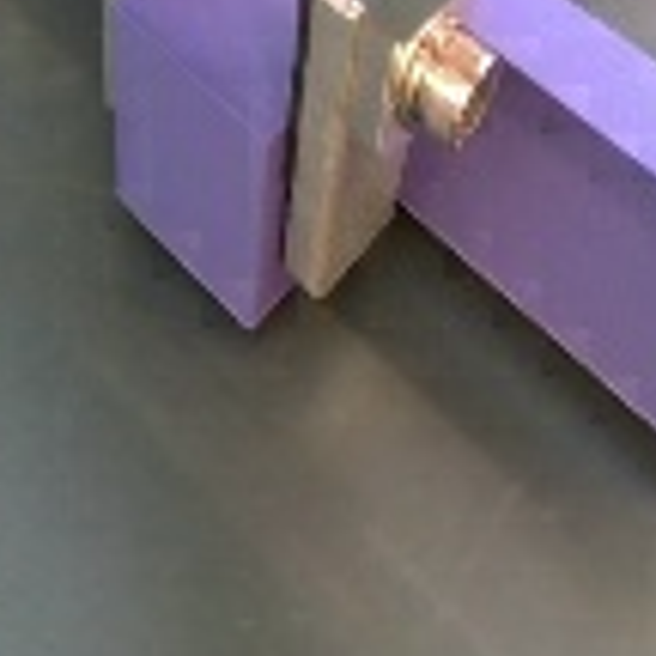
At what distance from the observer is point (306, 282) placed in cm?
15.1

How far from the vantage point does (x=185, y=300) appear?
150 millimetres

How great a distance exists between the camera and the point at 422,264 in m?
0.161

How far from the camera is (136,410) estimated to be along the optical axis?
0.140 metres

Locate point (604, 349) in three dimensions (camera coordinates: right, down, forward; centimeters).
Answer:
(4.1, 0.2, 15.3)

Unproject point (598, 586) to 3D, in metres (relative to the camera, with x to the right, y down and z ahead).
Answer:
(0.037, 0.027, 0.138)

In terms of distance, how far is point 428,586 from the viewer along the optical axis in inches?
5.26

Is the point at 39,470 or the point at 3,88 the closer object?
the point at 39,470

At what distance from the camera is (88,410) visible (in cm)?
13.8

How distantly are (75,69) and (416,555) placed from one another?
0.091m

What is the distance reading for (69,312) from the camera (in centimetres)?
14.6

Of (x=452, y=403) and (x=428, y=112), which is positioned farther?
(x=452, y=403)

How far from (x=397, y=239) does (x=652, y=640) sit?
6.0 cm

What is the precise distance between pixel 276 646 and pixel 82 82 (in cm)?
8.8

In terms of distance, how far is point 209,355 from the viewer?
0.480 ft

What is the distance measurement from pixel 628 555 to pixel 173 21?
0.287 ft

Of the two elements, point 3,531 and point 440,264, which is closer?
point 3,531

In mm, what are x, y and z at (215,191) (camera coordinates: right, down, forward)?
(-18, -16, 147)

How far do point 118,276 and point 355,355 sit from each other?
0.127 ft

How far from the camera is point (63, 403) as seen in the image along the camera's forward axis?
13.8cm

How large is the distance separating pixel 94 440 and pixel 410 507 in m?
0.046
